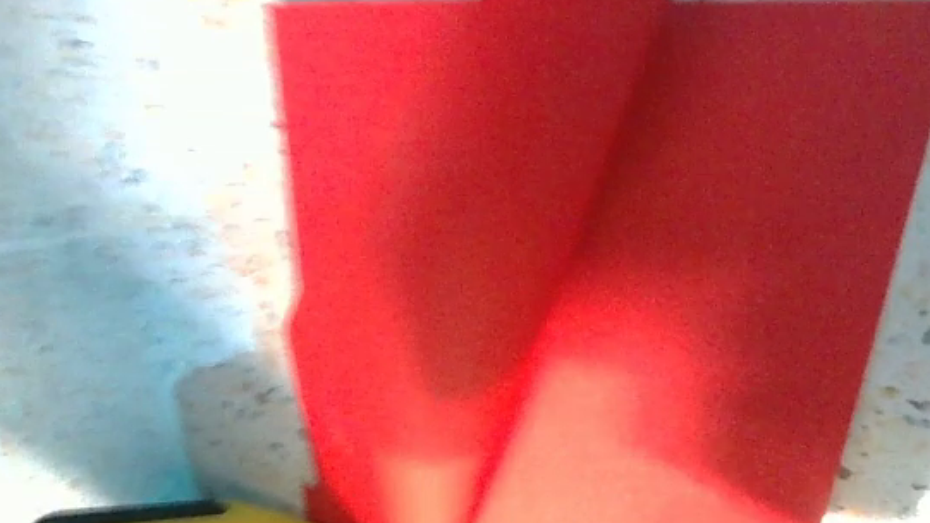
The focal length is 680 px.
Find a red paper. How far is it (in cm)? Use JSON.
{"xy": [602, 210], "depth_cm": 9.6}
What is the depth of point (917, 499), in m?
0.091
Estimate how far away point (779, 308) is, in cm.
9.0
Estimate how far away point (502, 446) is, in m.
0.120
